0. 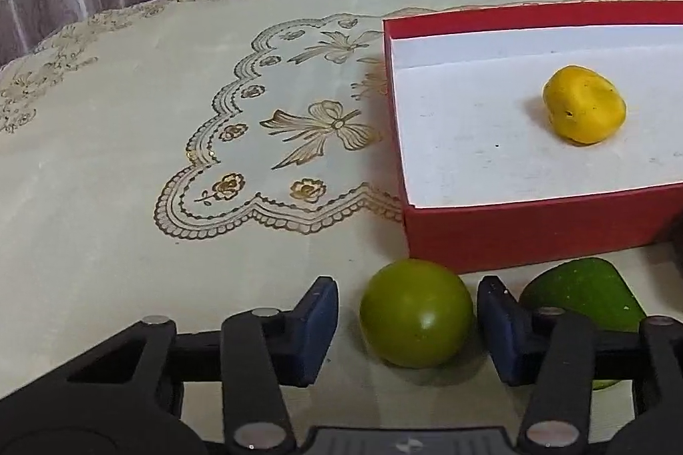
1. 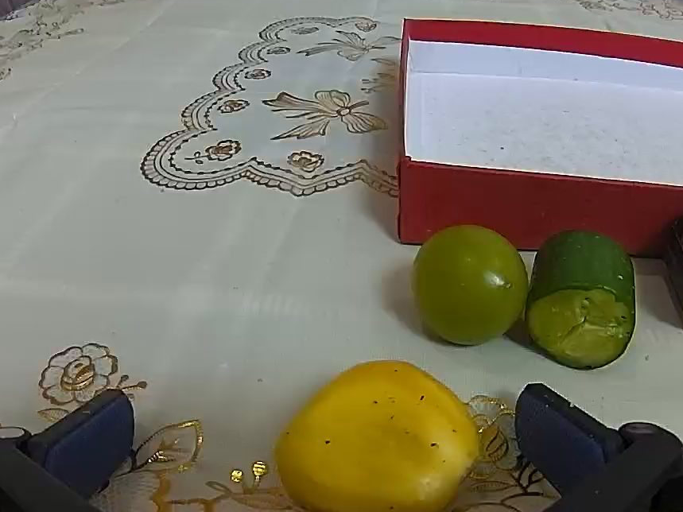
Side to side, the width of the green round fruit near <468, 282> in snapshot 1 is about 3.4 centimeters.
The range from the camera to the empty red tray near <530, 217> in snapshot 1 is 20.1 centimeters.
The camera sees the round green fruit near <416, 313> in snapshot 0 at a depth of 12.7 centimeters.
